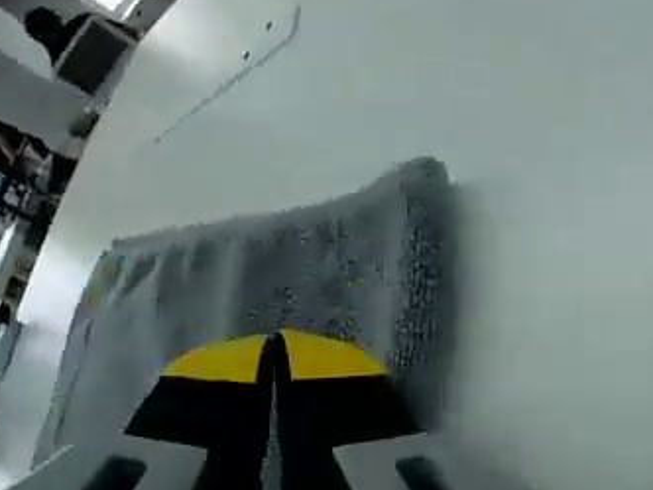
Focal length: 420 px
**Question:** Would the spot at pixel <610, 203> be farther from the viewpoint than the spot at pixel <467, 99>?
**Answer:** Nope

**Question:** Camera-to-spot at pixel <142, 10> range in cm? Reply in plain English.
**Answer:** The spot at pixel <142, 10> lies at roughly 259.9 cm from the camera.

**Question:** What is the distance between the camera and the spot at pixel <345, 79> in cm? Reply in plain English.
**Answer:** The spot at pixel <345, 79> has a depth from the camera of 22.1 cm.

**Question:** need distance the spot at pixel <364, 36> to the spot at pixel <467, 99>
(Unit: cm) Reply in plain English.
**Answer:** The estimated distance from the spot at pixel <467, 99> to the spot at pixel <364, 36> is 9.9 cm.

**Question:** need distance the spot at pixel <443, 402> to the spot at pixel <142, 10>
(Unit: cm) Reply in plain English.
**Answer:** The vector from the spot at pixel <443, 402> to the spot at pixel <142, 10> has a length of 339.6 cm.

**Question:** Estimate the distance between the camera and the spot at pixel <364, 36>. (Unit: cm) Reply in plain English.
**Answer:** The distance from the camera to the spot at pixel <364, 36> is 22.4 cm.

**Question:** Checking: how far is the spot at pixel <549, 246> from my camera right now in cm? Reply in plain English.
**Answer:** The spot at pixel <549, 246> appears at a camera distance of 11.5 cm.

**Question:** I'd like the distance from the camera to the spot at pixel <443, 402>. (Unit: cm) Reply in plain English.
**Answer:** Looking through the camera, the spot at pixel <443, 402> is about 12.1 cm away.

